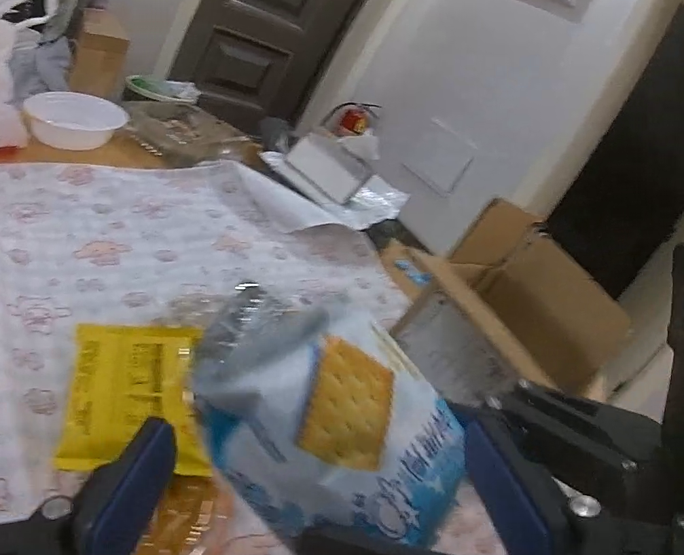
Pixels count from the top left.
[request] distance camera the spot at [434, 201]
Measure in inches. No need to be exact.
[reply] Along the camera's viewing axis, the spot at [434, 201] is 76 inches out.
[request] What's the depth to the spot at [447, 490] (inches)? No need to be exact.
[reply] The camera sees the spot at [447, 490] at a depth of 5 inches.
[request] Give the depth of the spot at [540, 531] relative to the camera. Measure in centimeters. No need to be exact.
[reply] Measured from the camera, the spot at [540, 531] is 7 centimeters away.
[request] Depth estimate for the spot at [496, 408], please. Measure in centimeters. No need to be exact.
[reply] The distance from the camera to the spot at [496, 408] is 16 centimeters.
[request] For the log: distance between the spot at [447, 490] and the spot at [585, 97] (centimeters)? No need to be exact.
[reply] The spot at [447, 490] and the spot at [585, 97] are 177 centimeters apart.
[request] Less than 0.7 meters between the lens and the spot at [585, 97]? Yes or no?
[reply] No.
